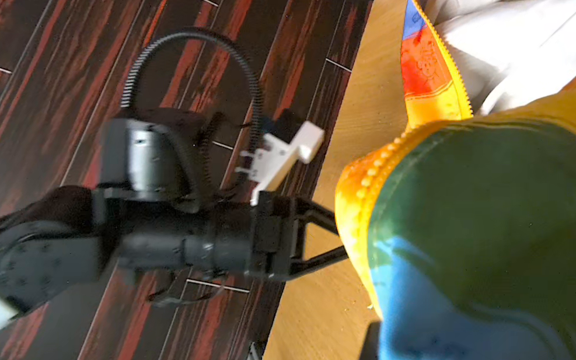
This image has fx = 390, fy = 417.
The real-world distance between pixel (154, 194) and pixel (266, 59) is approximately 52.5 cm.
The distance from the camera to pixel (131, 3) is 74.3 cm.
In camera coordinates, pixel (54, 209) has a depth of 33.1 cm.
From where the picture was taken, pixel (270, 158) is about 38.3 cm away.
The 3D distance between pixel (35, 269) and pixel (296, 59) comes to 58.7 cm.
